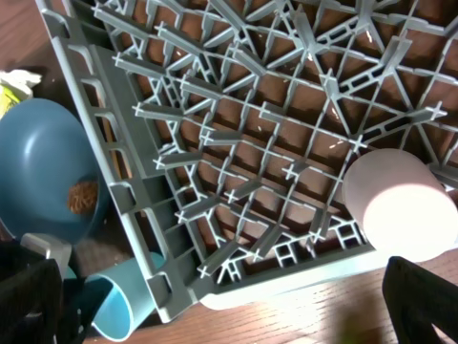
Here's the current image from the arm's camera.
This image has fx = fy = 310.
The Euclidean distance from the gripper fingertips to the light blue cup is 30.4 cm.
